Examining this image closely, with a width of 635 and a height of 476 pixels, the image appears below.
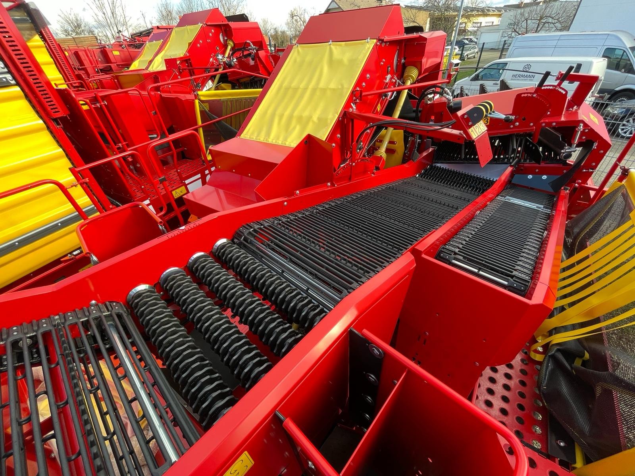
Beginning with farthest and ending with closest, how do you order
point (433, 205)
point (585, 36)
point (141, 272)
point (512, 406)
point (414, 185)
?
point (585, 36), point (414, 185), point (433, 205), point (512, 406), point (141, 272)

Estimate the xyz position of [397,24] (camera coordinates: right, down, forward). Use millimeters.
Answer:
(967, -2583, 3498)

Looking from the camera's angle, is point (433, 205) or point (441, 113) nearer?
point (433, 205)

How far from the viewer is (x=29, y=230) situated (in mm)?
2785

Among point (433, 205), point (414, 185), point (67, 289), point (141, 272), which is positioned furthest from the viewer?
point (414, 185)

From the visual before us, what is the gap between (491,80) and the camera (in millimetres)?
10227

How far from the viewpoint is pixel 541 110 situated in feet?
10.8

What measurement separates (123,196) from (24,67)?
179 cm

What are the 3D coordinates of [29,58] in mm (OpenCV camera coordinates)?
(-2742, -1710, 2756)

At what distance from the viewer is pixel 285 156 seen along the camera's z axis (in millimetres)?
2746

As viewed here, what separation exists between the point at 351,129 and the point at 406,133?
193 cm

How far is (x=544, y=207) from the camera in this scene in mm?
3029

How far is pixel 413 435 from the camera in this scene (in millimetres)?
1158

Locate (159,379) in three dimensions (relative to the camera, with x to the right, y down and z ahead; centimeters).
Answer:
(-62, 56, 113)

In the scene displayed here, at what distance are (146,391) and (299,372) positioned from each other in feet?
1.97

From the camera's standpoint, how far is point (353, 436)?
1425 millimetres

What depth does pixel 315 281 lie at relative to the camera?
5.30 ft

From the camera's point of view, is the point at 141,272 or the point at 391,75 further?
the point at 391,75

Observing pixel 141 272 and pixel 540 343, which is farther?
pixel 540 343

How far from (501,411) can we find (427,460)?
1.19 metres

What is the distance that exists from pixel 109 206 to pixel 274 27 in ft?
160

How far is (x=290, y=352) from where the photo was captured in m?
1.05

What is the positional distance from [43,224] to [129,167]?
2.43 meters
